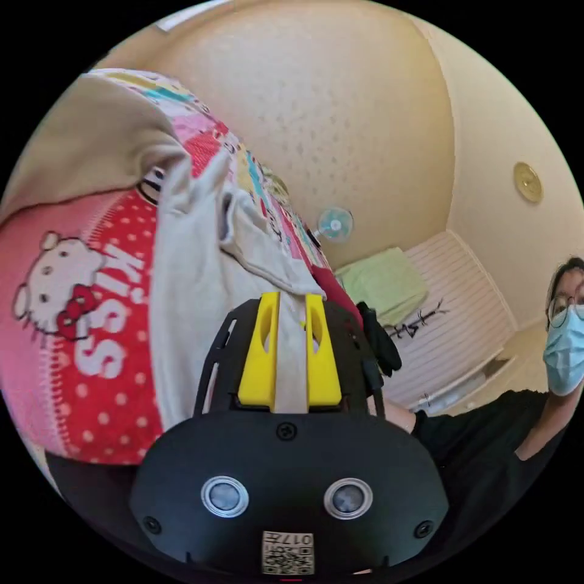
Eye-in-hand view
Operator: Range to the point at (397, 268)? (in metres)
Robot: 2.959 metres
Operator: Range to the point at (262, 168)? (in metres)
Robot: 1.480 metres
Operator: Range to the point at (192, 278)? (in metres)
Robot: 0.207 metres
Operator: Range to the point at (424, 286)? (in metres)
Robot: 2.691 metres
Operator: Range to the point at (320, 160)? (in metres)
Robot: 1.634 metres
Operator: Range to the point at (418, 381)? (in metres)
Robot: 2.493 metres
